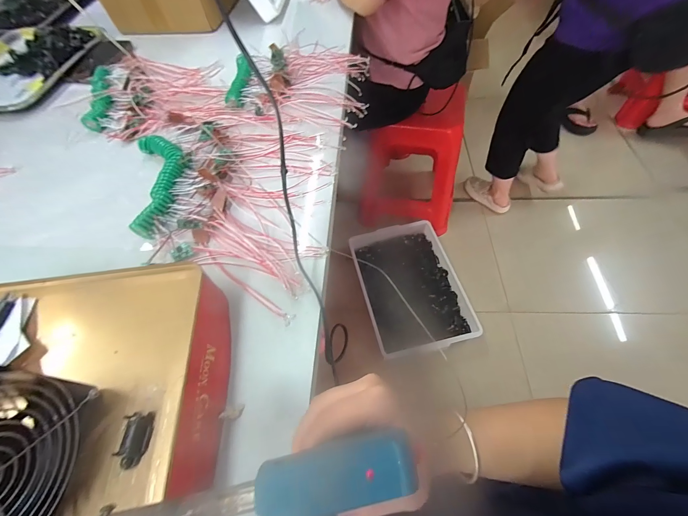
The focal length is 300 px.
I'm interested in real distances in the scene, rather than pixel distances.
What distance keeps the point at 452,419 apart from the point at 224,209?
2.986 feet

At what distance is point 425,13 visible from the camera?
730mm

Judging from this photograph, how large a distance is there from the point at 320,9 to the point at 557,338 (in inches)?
48.57

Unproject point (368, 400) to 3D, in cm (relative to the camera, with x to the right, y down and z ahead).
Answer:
(1.8, 10.1, 21.3)

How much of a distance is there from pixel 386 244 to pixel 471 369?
53.5 cm

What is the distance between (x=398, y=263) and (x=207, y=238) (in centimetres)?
85.8

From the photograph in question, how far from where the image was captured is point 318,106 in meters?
0.546

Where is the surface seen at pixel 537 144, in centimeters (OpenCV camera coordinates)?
(70.7, -41.4, 108.7)

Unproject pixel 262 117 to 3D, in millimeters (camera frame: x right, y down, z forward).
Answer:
(-144, -248, 528)

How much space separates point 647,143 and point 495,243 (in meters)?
1.007

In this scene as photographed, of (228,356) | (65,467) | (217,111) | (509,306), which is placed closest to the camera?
(65,467)

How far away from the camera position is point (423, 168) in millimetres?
1352

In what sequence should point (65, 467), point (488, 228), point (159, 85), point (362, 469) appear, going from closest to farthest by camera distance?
point (362, 469)
point (65, 467)
point (159, 85)
point (488, 228)

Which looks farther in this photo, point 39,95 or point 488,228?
point 488,228

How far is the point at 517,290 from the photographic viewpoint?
1.155 meters

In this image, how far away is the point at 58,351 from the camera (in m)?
0.276

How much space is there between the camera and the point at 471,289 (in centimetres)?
116.3

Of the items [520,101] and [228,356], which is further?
[520,101]

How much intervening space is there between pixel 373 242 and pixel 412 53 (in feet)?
2.055

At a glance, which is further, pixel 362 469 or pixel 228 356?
pixel 228 356

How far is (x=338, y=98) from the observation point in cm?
54.3

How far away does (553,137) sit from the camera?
1.096 m

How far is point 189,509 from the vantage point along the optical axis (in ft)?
0.485
